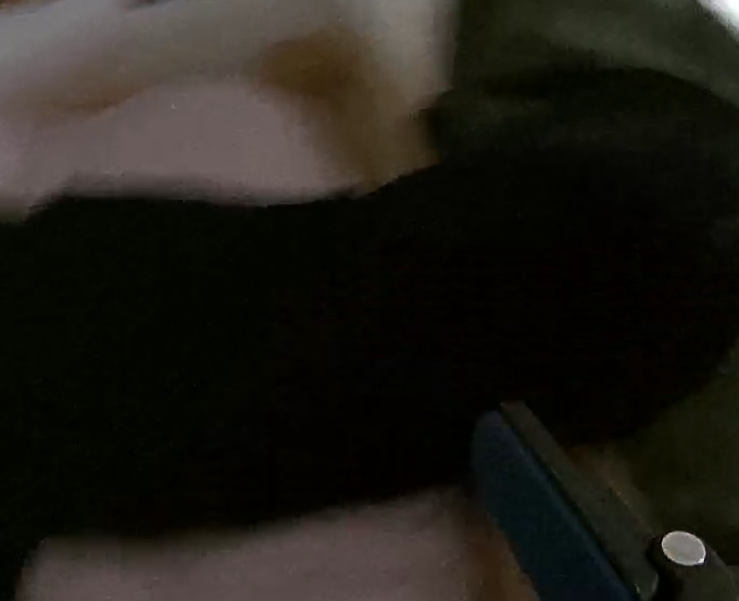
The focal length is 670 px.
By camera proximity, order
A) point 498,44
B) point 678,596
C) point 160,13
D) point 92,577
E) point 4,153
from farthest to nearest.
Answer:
point 160,13 → point 4,153 → point 498,44 → point 92,577 → point 678,596

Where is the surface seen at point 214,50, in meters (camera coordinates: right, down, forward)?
(-0.153, -0.256, 0.636)

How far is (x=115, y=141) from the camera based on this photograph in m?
0.47

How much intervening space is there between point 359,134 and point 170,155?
0.482 ft

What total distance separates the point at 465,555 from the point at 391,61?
1.132 feet

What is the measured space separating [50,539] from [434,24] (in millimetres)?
438

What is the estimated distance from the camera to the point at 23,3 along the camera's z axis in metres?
0.54

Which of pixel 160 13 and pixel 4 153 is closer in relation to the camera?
pixel 4 153

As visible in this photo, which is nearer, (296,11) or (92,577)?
(92,577)

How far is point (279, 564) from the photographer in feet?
0.86

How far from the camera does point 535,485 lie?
103 millimetres

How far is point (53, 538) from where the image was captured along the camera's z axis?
0.902ft

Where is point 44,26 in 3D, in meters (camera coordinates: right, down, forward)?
(-0.314, -0.271, 0.561)

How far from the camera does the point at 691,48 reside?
0.38 meters

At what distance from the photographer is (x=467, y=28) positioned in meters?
0.40

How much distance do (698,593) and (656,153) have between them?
28.6 cm

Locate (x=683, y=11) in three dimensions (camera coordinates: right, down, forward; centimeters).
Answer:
(23.2, -18.5, 40.0)

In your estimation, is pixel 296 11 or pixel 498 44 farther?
pixel 296 11

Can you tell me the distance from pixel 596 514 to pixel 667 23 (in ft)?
1.32

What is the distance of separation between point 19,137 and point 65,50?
134 millimetres

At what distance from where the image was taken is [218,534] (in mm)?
274

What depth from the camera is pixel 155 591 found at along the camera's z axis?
257 millimetres

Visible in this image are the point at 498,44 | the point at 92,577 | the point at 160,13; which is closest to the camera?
the point at 92,577
